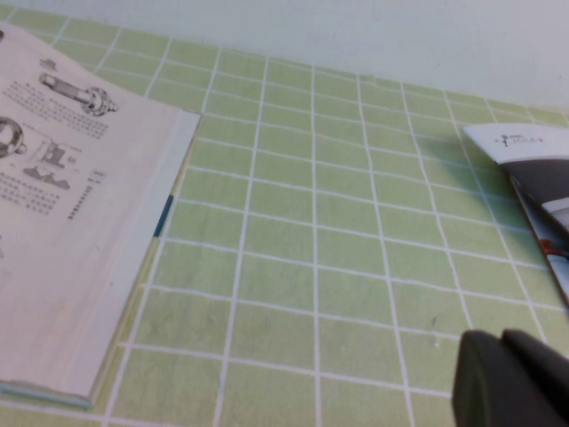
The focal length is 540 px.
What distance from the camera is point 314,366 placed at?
334 mm

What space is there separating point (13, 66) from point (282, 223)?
0.239 m

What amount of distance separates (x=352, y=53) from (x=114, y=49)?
0.271 meters

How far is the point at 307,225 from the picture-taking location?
0.428 metres

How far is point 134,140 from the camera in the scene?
1.486ft

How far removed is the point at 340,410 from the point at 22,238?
8.73 inches

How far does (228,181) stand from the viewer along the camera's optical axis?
0.446m

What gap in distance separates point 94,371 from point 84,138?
209 mm

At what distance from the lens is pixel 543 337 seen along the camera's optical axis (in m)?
0.397

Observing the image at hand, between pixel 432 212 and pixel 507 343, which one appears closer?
pixel 507 343

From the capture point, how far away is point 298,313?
0.361 meters

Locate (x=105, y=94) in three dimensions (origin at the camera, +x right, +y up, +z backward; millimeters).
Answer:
(-158, 116, -484)

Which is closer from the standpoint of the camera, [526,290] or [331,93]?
[526,290]

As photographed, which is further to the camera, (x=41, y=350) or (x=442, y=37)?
(x=442, y=37)

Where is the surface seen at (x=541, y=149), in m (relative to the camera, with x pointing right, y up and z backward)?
(0.261, 0.077, -0.548)

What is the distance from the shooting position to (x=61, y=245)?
349 mm

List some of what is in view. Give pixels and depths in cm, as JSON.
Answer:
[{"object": "glossy leaflet", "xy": [533, 187], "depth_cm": 48.8}]

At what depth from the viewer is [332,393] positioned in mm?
324
